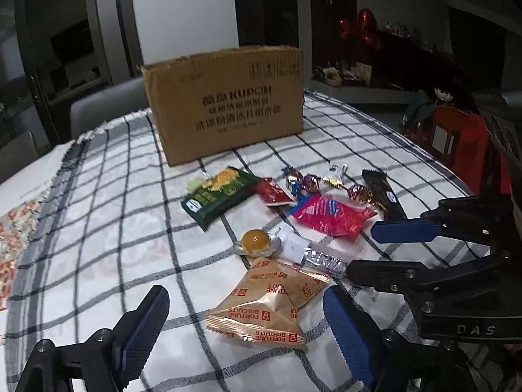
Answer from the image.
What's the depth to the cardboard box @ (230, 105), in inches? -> Looks like 12 inches.
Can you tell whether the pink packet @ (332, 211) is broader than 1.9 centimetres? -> Yes
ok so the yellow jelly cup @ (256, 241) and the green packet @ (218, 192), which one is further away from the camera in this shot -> Looks like the green packet.
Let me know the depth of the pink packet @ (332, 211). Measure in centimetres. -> I'd say 21 centimetres.
